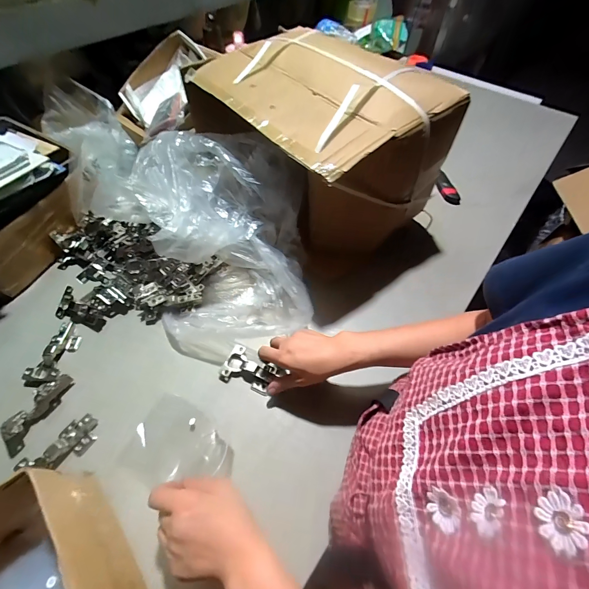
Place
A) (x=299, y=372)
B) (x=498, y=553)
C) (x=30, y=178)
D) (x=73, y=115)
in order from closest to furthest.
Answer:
(x=498, y=553) < (x=299, y=372) < (x=30, y=178) < (x=73, y=115)

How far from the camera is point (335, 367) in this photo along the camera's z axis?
432 millimetres

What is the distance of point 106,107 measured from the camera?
2.464 ft

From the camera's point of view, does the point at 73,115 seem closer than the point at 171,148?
No

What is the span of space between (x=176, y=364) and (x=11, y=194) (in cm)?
41.4

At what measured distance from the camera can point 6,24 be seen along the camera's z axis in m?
0.627

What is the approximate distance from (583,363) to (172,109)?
2.906 ft

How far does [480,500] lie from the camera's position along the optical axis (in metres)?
0.203

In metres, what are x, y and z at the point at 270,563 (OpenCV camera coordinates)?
(-0.024, 0.271, 0.307)

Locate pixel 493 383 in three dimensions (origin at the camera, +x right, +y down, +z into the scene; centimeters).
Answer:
(14.8, 6.6, 22.6)

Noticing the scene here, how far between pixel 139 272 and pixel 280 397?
37.3cm

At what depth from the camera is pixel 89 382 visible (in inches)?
20.42

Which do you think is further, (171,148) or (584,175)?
(584,175)

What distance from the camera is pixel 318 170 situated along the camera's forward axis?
45.0 cm

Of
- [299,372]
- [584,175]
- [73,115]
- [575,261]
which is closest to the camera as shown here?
[575,261]

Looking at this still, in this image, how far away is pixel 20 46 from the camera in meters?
0.661

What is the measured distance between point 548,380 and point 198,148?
0.630 meters

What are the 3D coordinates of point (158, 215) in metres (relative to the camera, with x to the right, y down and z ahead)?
(-0.247, -0.142, 0.550)

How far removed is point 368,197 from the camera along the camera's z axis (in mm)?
551

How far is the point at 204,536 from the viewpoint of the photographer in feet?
1.018

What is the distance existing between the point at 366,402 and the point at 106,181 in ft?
2.154

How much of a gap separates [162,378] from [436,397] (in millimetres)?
442

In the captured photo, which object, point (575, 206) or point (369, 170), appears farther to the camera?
point (575, 206)
